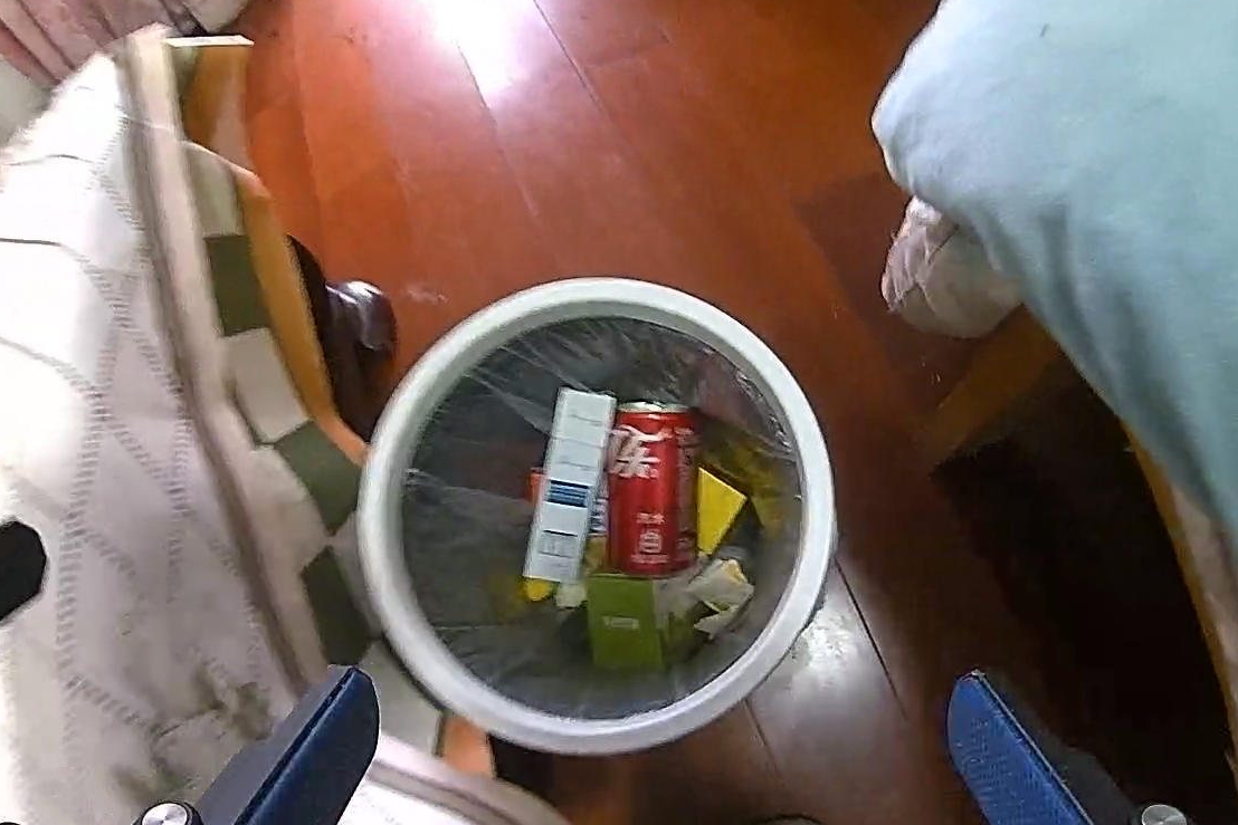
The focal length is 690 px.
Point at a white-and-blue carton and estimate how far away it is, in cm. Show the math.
Location: (570, 483)
Endpoints: (553, 582), (586, 392)
Span in the image = √((586 - 553)² + (582 - 392)²) = 193 px
True span ≈ 13.4 cm
Depth = focal length · true span / span in the image = 690 · 13.4 / 193 = 47.9 cm
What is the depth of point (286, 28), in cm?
87.2
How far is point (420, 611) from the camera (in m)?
0.359
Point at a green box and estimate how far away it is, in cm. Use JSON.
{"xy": [626, 629], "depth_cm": 46.9}
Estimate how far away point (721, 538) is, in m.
0.520
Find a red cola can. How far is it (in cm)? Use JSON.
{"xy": [654, 489], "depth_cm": 43.9}
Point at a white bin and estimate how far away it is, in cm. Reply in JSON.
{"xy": [400, 545], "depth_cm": 36.6}
